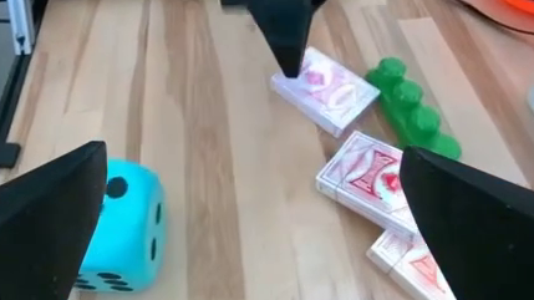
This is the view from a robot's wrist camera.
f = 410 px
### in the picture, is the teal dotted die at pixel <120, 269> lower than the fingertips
Yes.

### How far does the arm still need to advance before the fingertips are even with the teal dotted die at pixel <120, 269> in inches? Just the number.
4.6

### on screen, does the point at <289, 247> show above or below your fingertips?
Below.

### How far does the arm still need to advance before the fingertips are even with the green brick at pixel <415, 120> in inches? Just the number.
9.6

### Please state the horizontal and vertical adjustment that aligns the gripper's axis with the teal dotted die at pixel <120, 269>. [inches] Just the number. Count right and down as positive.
-3.1, +6.0

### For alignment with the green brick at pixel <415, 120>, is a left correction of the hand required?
No.

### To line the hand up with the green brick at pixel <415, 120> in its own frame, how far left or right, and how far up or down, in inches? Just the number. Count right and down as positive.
+6.7, +3.9

